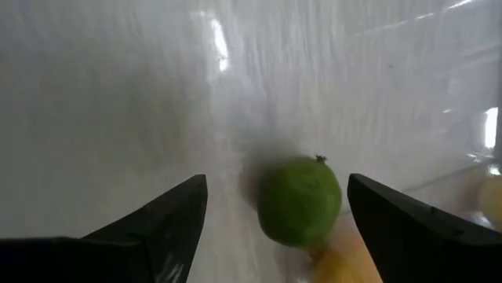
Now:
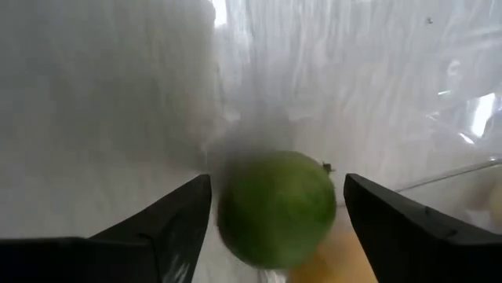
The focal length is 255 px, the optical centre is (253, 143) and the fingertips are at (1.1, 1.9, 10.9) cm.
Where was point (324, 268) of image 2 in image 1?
[337, 256]
